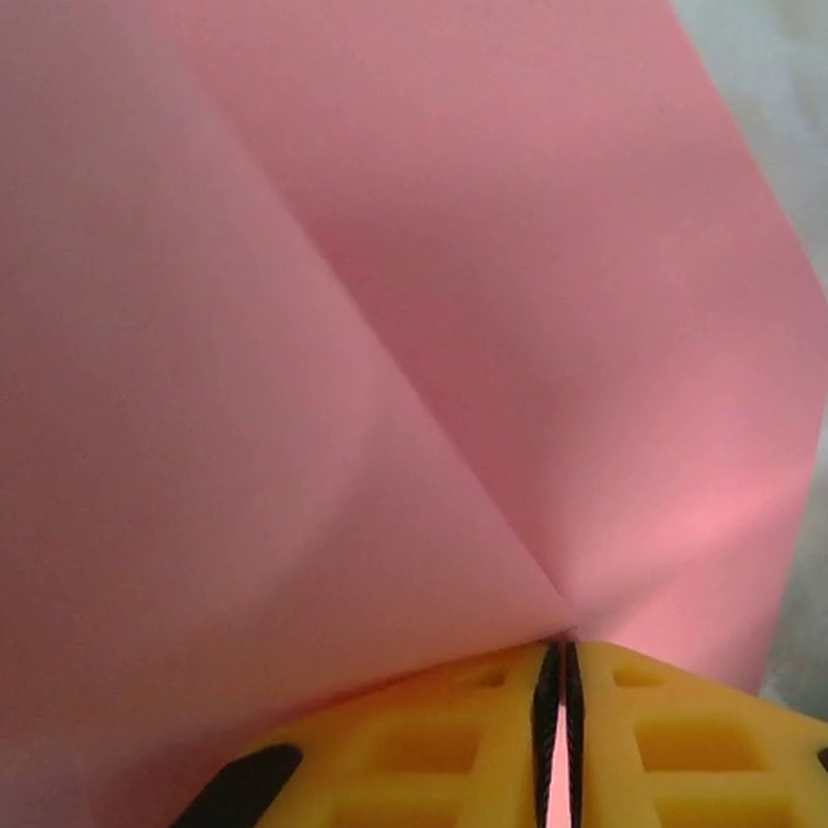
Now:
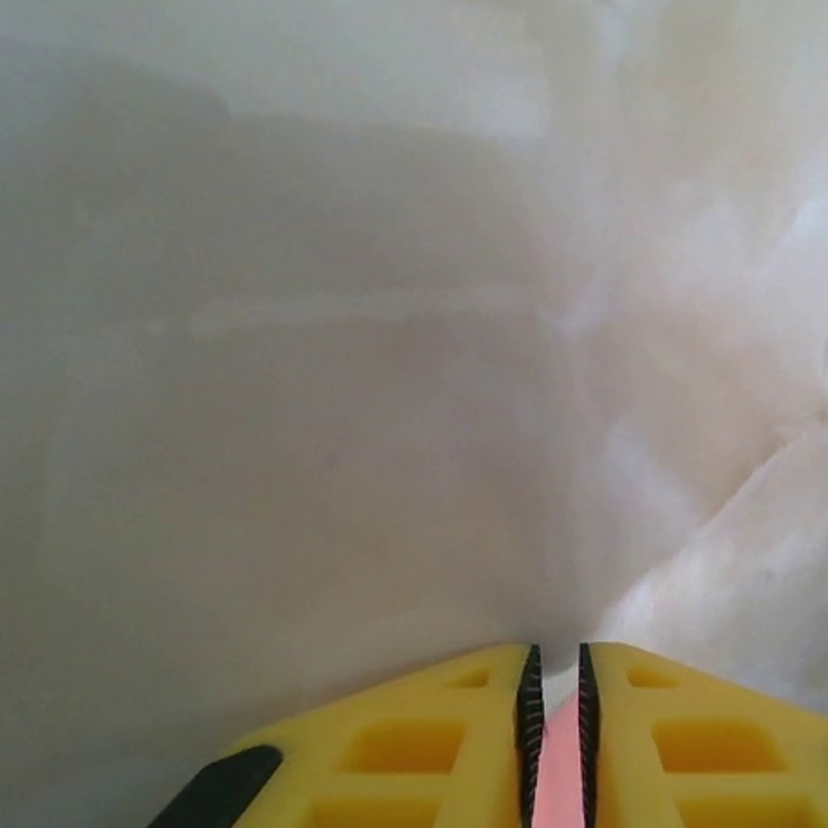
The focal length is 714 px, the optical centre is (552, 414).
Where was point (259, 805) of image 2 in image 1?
on the gripper
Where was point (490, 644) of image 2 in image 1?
moved
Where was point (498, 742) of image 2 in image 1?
on the gripper
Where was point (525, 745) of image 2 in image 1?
on the gripper
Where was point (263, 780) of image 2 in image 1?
on the gripper
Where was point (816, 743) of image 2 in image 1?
on the gripper
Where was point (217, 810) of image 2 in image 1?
on the gripper
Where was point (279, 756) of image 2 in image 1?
on the gripper
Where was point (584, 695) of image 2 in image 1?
on the gripper
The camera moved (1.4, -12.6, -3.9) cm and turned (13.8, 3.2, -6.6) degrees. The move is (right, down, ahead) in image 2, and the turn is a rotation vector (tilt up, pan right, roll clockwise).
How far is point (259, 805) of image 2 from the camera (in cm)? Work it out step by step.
Same point in image 1: it moves with the camera, so can't triangulate
Depth ≈ 5.5 cm
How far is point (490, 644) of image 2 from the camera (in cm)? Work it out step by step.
Same point in image 1: it moved, so can't triangulate
Depth ≈ 8.9 cm
